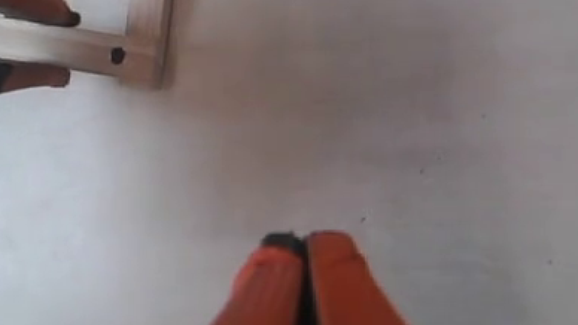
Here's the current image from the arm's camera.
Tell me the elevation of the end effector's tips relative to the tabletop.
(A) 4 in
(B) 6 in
B
